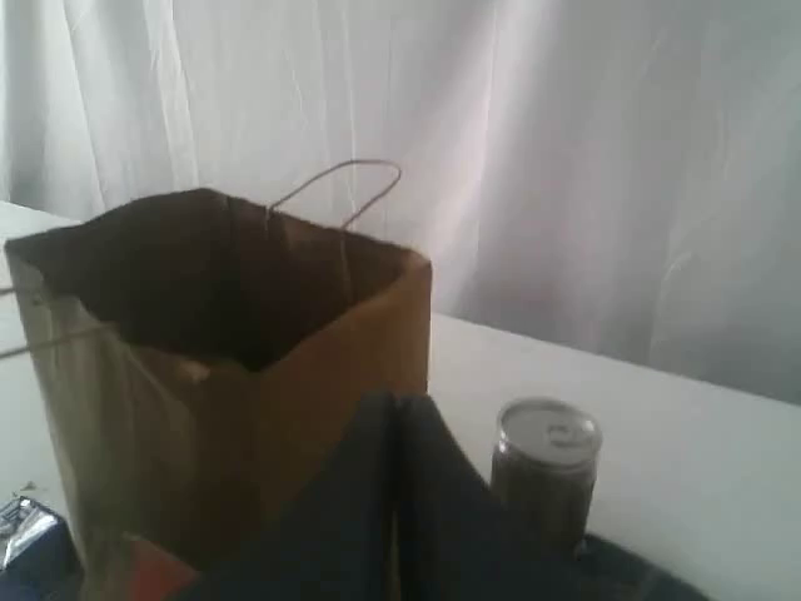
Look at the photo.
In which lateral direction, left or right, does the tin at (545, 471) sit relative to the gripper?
Right.
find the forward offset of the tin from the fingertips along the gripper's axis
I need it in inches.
Approximately 9.6 in.
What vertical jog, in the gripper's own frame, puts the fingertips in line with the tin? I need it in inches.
Down: 7.9 in.
